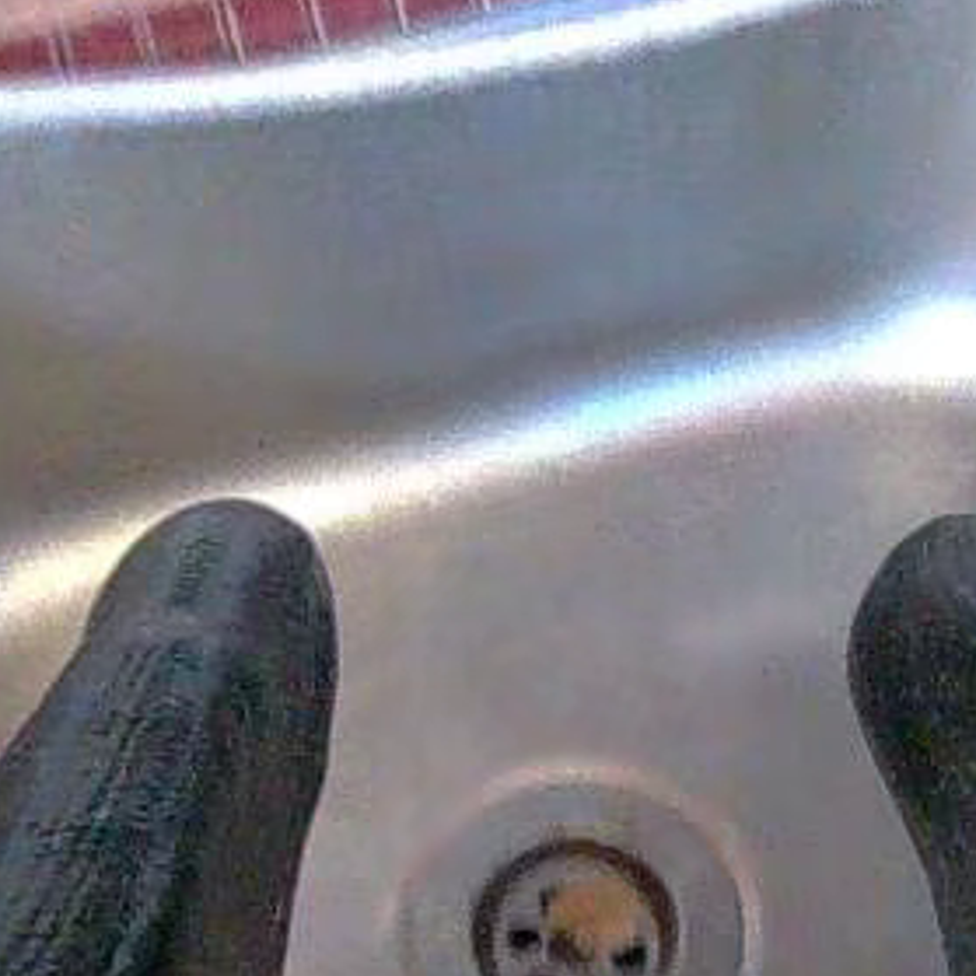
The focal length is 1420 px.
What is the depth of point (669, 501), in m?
0.408
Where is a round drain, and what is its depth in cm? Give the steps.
Location: (571, 921)
Edges: (403, 931), (738, 904)
Size in pixels = sqrt((738 - 403)^2 + (931 - 904)^2) = 336 px
Actual size ≈ 8.3 cm
Depth = focal length * actual size / size in pixels = 1420 * 8.3 / 336 = 35.1 cm
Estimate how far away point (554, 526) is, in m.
0.407
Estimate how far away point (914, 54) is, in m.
0.333
